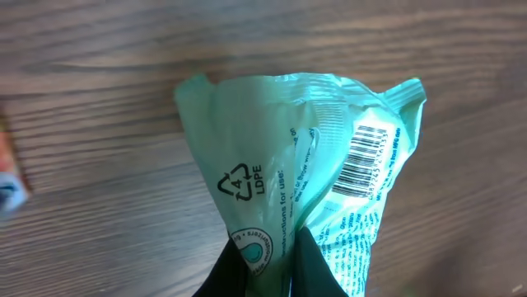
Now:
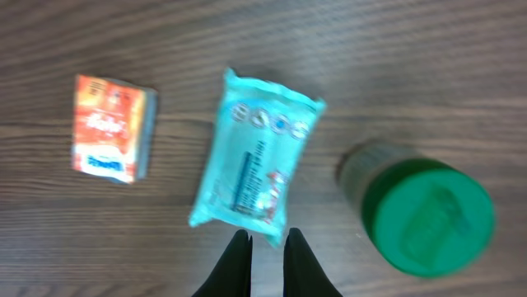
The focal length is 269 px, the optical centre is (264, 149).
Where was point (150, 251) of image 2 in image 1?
out of view
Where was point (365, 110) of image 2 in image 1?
[192, 50]
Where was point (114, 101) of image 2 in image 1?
out of view
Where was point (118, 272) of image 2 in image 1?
out of view
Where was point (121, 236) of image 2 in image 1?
out of view
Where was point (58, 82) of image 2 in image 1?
out of view
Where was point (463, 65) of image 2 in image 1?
out of view
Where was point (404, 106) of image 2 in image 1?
[245, 38]
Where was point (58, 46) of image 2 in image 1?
out of view
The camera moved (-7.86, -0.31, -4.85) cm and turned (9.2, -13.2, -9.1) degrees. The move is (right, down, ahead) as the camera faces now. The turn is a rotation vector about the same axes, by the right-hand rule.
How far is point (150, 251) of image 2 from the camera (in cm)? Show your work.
Match in image 1: out of view, so can't triangulate
Depth by eye ≈ 25.2 cm
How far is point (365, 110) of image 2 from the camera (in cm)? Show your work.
Match in image 1: (192, 50)
Lens distortion: small
Without the rotation = (192, 50) rotated by (-9.2, 13.2, 9.1) degrees = (269, 94)
Shift in x = 269 - 365 = -96 px
Pixels from centre = 269 - 264 = 5 px
Depth = (focal length × move right - pixels from centre × move ahead) / shift = (269 × (-7.86) - 5 × (-4.85)) / (-96) = (-2114.34 - (-24.25)) / (-96) = -2090.09 / (-96) = 21.8 cm
